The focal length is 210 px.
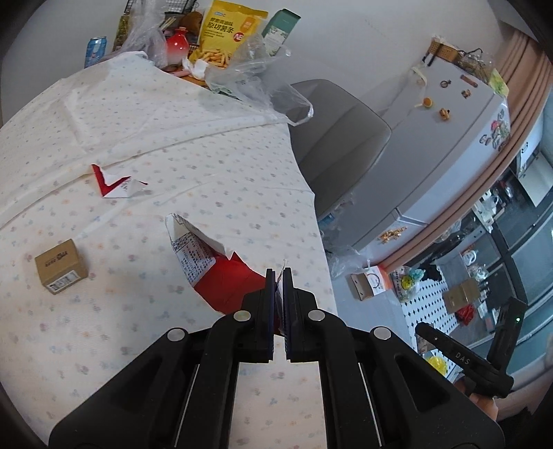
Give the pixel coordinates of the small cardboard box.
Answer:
[61,266]

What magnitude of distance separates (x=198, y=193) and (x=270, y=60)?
10.64 inches

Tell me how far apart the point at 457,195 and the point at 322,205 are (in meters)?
0.956

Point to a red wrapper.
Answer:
(211, 268)

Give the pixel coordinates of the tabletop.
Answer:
(145,332)

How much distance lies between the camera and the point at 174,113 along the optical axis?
1.104ft

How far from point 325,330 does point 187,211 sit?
0.208m

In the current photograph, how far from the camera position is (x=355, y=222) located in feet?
3.881

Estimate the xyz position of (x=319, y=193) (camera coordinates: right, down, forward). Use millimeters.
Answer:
(144, -93, 689)

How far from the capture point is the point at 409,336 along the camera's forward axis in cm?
124.8

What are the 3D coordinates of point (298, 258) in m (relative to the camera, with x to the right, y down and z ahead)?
(0.028, 0.047, 0.262)

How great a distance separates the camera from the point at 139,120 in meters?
0.279

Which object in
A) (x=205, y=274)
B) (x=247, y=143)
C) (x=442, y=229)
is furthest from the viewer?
(x=442, y=229)

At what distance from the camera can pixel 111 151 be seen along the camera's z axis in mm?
193

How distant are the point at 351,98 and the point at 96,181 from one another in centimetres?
80.4

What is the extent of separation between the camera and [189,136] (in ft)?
0.973

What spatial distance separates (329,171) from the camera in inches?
26.55

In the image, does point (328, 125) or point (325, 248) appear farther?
point (325, 248)

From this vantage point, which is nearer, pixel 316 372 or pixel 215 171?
pixel 316 372

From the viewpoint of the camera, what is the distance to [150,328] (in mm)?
138
